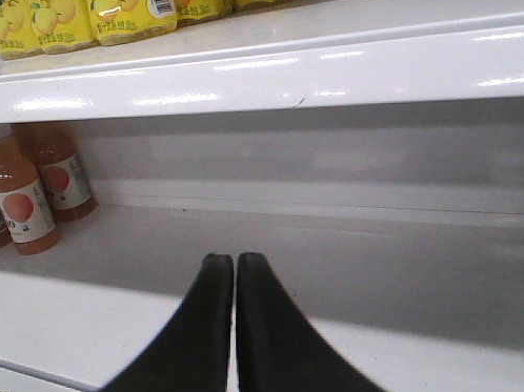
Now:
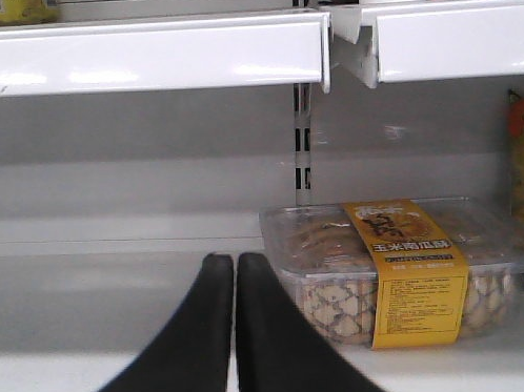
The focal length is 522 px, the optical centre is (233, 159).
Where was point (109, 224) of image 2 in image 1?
[358, 190]
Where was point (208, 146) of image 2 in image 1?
[474, 111]
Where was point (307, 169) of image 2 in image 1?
out of view
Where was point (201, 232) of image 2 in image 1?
[460, 204]
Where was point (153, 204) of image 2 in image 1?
[405, 172]
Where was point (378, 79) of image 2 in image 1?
out of view
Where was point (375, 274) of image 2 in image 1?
out of view
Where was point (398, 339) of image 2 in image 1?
out of view
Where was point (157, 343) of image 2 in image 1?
on the gripper
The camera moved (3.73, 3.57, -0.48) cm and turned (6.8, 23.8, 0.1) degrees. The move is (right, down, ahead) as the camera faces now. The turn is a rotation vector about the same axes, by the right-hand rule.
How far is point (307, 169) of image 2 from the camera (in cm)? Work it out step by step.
Match in image 1: out of view, so can't triangulate
Depth ≈ 62.8 cm
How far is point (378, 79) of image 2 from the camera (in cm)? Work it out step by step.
Match in image 1: out of view, so can't triangulate
Depth ≈ 22.4 cm
